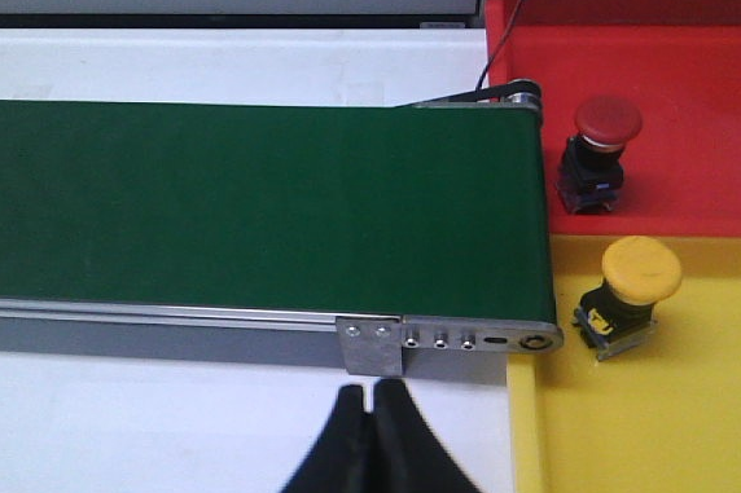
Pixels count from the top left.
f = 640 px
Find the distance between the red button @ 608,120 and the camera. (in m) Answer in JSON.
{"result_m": 0.376}
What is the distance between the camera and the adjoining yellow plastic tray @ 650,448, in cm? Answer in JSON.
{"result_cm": 34.4}
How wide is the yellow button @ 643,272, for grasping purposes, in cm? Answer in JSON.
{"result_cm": 3.5}
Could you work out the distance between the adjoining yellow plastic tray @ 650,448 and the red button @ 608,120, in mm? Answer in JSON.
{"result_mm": 185}
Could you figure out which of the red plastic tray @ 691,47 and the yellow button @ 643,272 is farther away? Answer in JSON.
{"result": "red plastic tray"}
